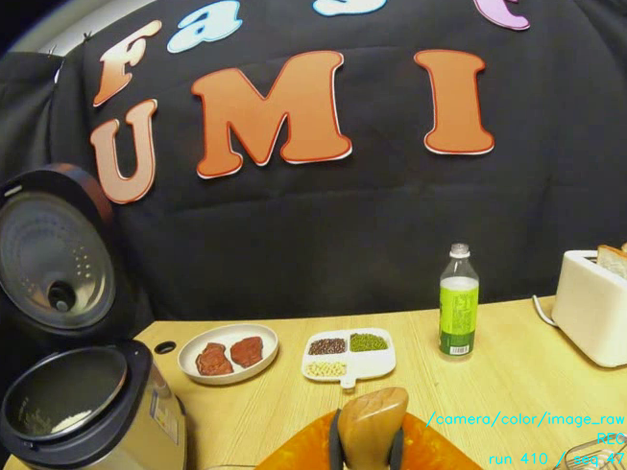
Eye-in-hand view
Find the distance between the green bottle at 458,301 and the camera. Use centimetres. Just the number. 41.6
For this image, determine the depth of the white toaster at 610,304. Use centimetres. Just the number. 27.0
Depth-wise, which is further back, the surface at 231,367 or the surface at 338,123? surface at 338,123
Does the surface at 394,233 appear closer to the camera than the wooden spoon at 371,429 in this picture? Nope
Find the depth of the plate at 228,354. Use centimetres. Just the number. 55.2
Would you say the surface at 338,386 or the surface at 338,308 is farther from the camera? surface at 338,308
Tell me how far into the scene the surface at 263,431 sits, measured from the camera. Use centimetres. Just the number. 31.9
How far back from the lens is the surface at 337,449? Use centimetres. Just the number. 8.2
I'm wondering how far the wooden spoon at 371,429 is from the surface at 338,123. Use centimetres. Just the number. 68.6
